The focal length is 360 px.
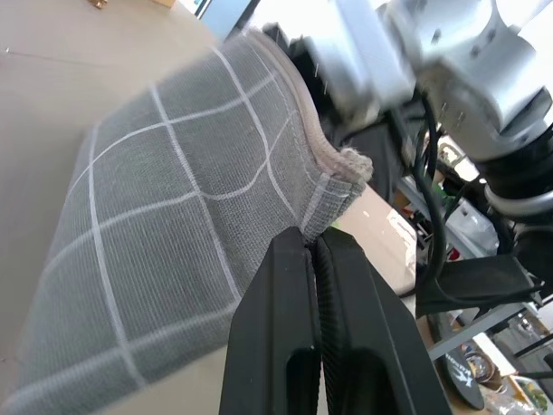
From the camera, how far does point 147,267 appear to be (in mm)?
124

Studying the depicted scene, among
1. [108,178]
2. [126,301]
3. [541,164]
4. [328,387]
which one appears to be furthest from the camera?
[541,164]

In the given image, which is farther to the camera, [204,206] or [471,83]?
[471,83]

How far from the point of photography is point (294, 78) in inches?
5.25

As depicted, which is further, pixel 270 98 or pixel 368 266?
pixel 270 98

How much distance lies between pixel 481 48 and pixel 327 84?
93 mm

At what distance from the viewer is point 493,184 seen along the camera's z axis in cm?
25.9

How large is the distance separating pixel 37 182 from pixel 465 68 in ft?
0.759

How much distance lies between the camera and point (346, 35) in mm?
138

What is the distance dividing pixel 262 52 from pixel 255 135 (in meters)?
0.044

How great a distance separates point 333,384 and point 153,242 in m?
0.087

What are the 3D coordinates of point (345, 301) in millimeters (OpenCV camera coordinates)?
(13, 17, 65)

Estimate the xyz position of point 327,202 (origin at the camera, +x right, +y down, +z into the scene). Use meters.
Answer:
(0.012, -0.001, 0.089)

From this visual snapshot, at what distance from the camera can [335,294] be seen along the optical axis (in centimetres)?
6.7

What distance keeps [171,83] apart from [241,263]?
11.7 cm

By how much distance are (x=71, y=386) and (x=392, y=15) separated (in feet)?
0.631

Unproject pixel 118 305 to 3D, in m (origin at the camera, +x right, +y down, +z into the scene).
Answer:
(-0.053, 0.033, 0.118)

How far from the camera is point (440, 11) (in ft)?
0.543

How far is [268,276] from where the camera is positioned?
0.071 meters

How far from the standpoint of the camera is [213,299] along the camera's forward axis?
0.118 m

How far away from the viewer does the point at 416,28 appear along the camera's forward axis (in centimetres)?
16.3

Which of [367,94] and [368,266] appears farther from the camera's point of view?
[367,94]

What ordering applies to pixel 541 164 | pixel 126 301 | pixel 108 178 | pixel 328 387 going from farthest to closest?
pixel 541 164 → pixel 108 178 → pixel 126 301 → pixel 328 387
